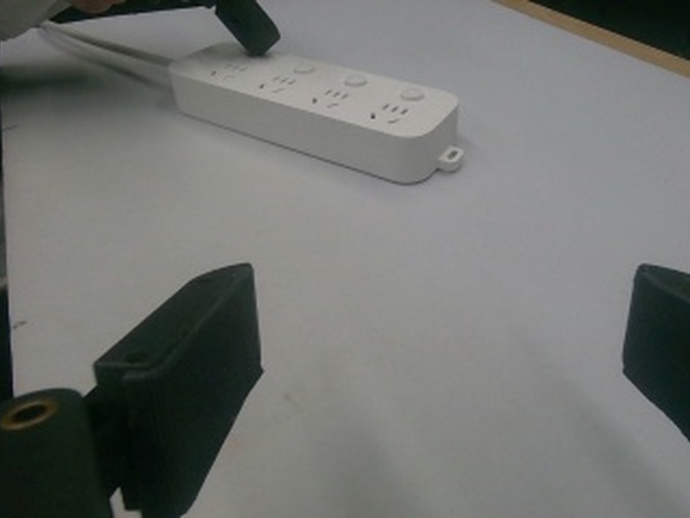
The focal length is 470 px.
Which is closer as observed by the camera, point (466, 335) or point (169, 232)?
point (466, 335)

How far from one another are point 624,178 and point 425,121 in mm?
129

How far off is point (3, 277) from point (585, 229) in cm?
28.7

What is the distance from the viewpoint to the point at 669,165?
28.2 centimetres

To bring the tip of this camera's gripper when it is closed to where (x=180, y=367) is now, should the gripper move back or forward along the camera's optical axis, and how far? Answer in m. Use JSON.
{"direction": "back", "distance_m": 0.045}

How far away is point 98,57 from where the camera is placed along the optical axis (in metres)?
0.42

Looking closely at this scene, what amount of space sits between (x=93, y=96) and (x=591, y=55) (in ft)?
1.40

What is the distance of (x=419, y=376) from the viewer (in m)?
0.18

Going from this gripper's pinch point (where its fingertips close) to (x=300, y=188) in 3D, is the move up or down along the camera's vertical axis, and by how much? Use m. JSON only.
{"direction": "up", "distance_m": 0.046}

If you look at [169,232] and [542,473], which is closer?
[542,473]

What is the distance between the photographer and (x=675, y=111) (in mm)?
336

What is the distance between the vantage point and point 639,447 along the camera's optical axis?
0.502ft

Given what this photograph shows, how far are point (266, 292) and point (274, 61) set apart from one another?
0.646 feet

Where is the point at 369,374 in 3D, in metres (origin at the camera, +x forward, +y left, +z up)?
(0.180, -0.010, -0.044)

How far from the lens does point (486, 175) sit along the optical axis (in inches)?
10.88

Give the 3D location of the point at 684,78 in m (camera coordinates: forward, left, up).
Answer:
(0.384, -0.299, 0.159)

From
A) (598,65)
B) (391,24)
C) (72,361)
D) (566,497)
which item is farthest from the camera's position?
(391,24)

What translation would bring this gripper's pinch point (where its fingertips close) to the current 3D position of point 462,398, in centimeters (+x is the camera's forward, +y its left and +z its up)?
(6.0, -2.4, -4.5)

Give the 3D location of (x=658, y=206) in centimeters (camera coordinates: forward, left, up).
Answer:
(25.1, -18.0, 3.0)

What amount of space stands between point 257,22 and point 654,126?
29.2 centimetres

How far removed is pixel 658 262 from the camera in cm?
21.8

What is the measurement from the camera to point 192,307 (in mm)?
77

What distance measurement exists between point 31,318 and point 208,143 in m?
0.15

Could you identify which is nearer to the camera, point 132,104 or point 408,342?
point 408,342

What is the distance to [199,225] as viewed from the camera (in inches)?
9.83

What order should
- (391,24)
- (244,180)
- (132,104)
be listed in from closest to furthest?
1. (244,180)
2. (132,104)
3. (391,24)

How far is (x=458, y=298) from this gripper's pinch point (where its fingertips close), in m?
0.10
